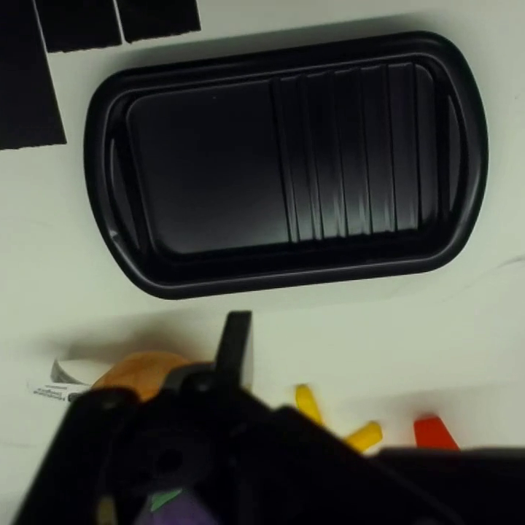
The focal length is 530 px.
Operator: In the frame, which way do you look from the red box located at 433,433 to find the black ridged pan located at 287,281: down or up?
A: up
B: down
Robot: A
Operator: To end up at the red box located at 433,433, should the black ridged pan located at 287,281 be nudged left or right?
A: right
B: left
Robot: A
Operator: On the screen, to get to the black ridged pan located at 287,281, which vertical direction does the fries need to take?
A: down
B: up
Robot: B
